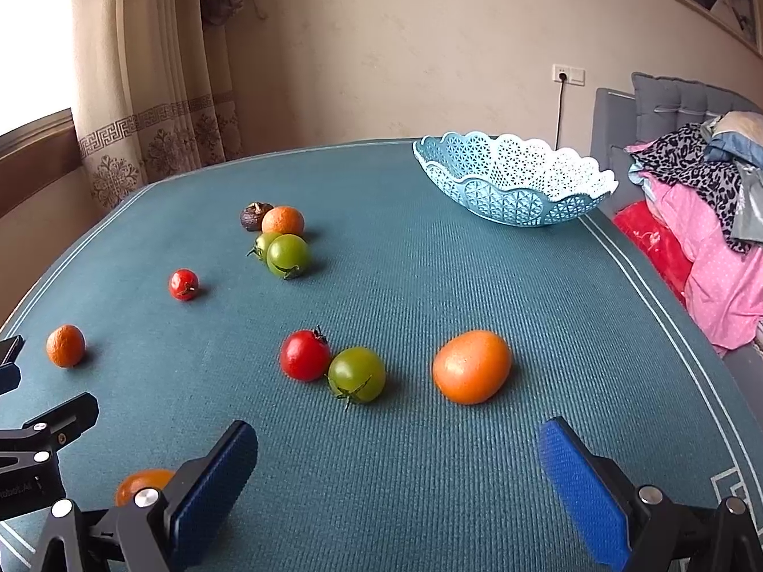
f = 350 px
(1) Suppose a pointer is wrongly resting on the red tomato at column 304, row 353 instead of the smooth oval orange fruit at column 472, row 363. To fix it, should it slide left or right in the picture?
1) left
2) right
Solution: 2
(2) If the red tomato at column 304, row 353 were spun around to face directly away from the smooth oval orange fruit at column 472, row 363, which side of the picture would it be facing, right or left?
1) right
2) left
Solution: 2
